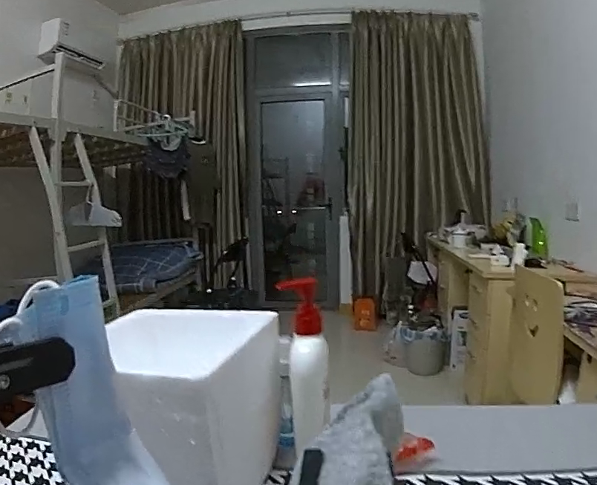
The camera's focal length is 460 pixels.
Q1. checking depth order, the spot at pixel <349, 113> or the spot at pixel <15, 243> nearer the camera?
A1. the spot at pixel <15, 243>

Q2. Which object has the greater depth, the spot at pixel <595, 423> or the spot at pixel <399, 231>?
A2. the spot at pixel <399, 231>

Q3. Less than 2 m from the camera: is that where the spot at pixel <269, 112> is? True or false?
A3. false

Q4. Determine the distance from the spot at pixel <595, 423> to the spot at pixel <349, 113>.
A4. 3.62 m

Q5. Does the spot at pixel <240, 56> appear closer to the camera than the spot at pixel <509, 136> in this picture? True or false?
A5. false

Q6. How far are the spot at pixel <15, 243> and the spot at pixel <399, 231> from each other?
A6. 3.01 m

